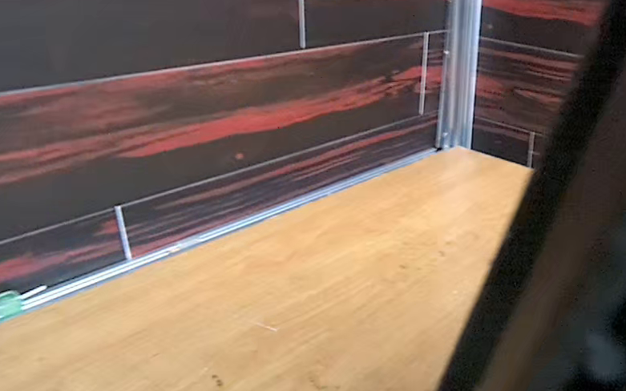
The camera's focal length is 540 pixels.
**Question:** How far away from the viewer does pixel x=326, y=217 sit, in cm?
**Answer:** 61.6 cm.

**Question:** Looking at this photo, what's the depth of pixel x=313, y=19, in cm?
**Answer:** 64.5 cm.

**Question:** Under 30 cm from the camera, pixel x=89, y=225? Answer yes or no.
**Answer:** No.

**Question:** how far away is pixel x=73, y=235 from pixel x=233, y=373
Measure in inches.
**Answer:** 8.8 in.

